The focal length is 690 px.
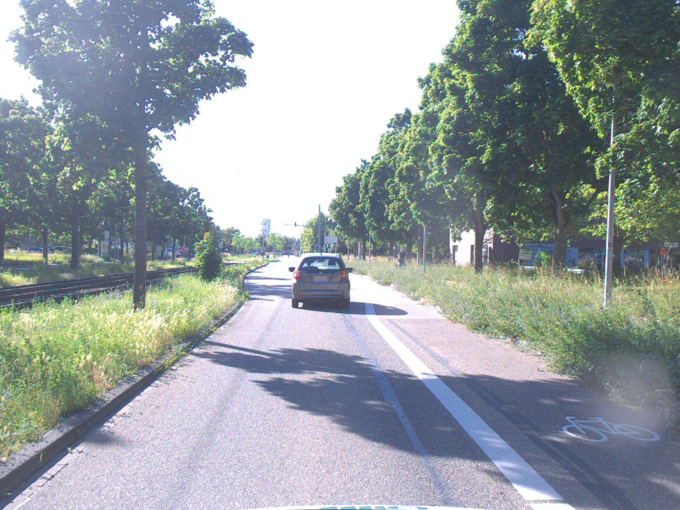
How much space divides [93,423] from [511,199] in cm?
1994

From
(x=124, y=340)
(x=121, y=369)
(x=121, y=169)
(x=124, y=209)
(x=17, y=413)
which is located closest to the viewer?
(x=17, y=413)

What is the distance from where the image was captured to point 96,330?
371 inches

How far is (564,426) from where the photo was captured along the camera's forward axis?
20.3 ft

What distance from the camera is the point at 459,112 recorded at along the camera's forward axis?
2446 cm

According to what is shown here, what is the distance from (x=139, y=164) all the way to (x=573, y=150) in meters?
14.5

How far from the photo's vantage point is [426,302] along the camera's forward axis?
20.1 m

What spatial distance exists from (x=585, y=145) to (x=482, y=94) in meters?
3.86

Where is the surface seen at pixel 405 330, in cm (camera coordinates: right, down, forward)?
(130, 143, 1362)

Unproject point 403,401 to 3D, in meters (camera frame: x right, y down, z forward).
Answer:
(0.65, 1.45, 7.11)

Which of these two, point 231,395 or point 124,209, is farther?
point 124,209

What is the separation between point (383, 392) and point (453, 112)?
18.6m

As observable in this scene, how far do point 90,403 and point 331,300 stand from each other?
1303cm

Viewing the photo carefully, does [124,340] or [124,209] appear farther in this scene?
[124,209]

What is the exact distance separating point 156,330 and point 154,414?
3862mm

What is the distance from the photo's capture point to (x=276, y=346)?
36.8ft

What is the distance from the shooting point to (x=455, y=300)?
16495mm

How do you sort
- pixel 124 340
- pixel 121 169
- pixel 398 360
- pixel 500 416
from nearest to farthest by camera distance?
pixel 500 416 < pixel 124 340 < pixel 398 360 < pixel 121 169

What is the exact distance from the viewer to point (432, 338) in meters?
12.4

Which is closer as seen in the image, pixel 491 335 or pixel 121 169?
pixel 491 335

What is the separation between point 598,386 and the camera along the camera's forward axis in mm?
7908

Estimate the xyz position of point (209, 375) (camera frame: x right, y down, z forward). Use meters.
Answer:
(-1.62, 1.43, 8.53)

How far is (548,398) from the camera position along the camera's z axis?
741 cm
